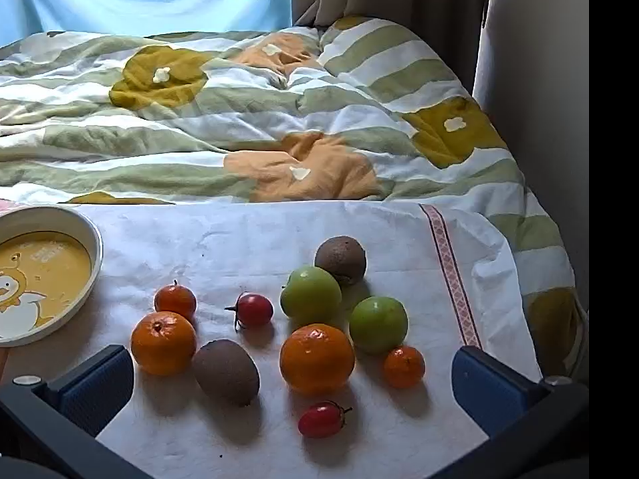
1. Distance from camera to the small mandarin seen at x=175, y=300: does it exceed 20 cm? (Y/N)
Y
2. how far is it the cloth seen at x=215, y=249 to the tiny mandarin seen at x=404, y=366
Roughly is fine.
Approx. 24 cm
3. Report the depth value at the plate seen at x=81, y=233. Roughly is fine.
Approx. 52 cm
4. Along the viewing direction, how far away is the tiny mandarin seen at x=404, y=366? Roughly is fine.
Approx. 41 cm
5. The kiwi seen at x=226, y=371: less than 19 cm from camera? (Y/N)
N
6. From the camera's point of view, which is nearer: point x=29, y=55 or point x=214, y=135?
Point x=214, y=135
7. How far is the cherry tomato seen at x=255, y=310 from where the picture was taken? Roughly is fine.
Approx. 46 cm
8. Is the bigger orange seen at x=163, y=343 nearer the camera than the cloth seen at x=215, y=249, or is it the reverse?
The bigger orange
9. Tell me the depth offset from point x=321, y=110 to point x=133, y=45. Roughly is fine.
Approx. 18 cm
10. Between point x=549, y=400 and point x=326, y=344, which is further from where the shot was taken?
Point x=326, y=344
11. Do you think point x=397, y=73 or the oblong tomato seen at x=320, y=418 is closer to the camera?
The oblong tomato seen at x=320, y=418
